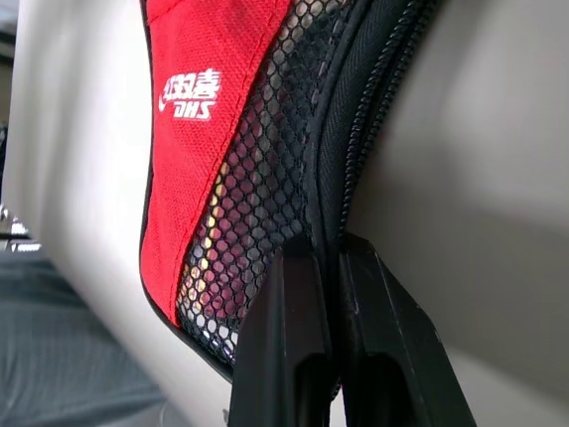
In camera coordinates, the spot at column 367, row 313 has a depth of 6.7 centimeters.
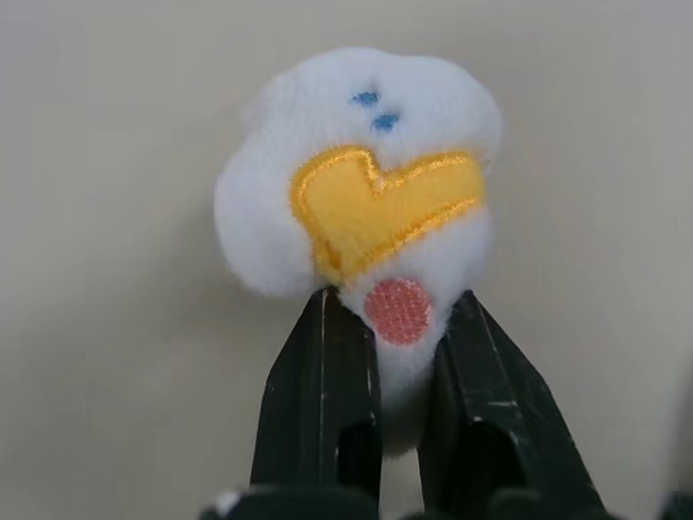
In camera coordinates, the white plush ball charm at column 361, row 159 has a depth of 8.2 centimeters.
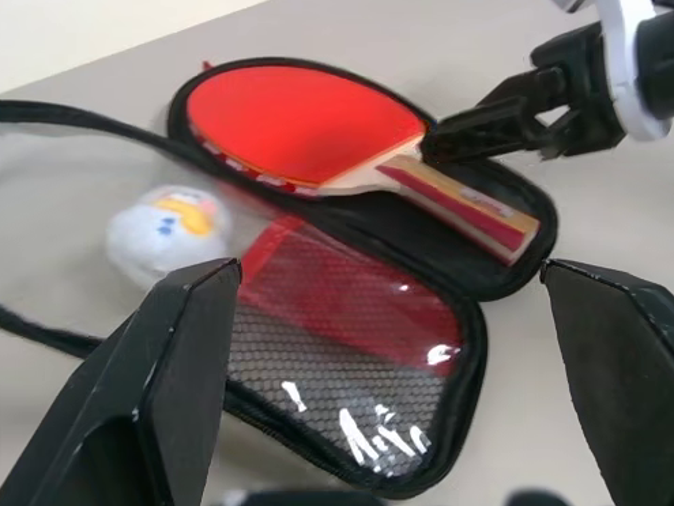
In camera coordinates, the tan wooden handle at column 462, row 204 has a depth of 30.3 centimeters.
